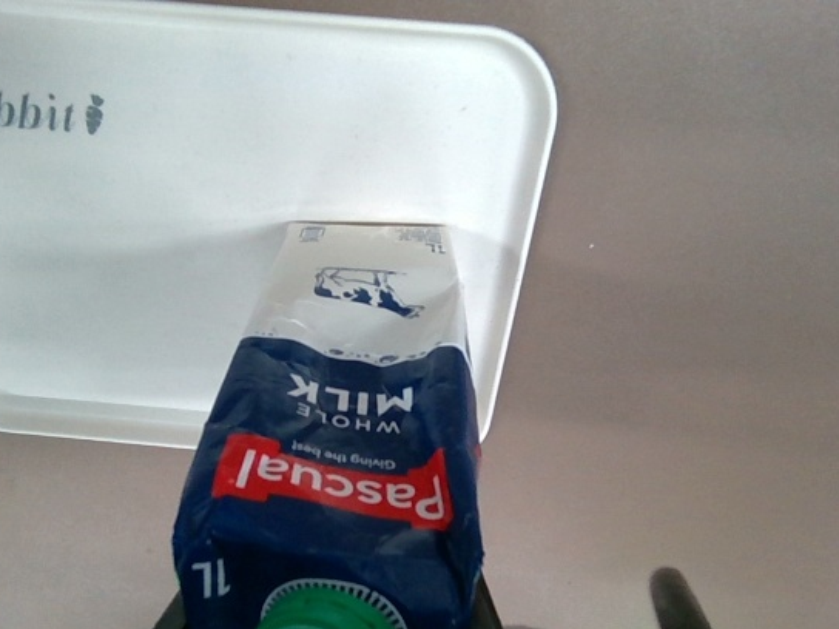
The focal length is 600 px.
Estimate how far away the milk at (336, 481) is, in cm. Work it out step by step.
Real span ≈ 5.6 cm
Edge pixels: (187, 481), (475, 481)
Span in the image = 475 - 187 = 288 px
Depth = focal length · real span / span in the image = 600 · 5.6 / 288 = 11.7 cm
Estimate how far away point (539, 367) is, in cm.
32.0
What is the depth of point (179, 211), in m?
0.276
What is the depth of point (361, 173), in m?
0.262
